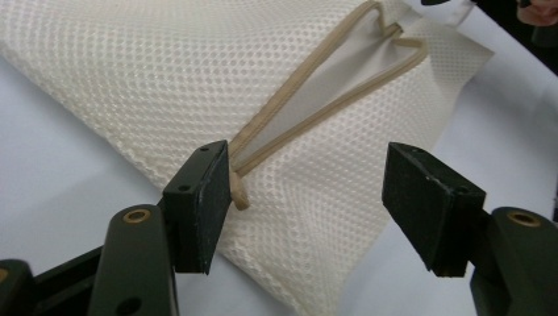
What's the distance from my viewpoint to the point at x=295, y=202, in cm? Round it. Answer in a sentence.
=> Relative to the camera, the point at x=295, y=202 sits at a depth of 12cm.
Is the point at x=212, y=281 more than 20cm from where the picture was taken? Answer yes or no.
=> No.
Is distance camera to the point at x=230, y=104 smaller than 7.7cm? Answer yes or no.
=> No.
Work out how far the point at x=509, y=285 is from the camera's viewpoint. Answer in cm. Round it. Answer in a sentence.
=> Judging by eye, the point at x=509, y=285 is 5cm from the camera.
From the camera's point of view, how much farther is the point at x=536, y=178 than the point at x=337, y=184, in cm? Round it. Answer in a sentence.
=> The additional distance from the camera to the point at x=536, y=178, beyond the point at x=337, y=184, is 10cm.
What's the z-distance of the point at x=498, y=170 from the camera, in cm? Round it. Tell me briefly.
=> The camera is separated from the point at x=498, y=170 by 23cm.
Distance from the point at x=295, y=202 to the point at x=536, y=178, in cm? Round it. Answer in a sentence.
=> The straight-line distance between the point at x=536, y=178 and the point at x=295, y=202 is 25cm.
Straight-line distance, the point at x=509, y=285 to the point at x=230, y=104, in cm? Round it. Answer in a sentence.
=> The vector from the point at x=509, y=285 to the point at x=230, y=104 has a length of 11cm.
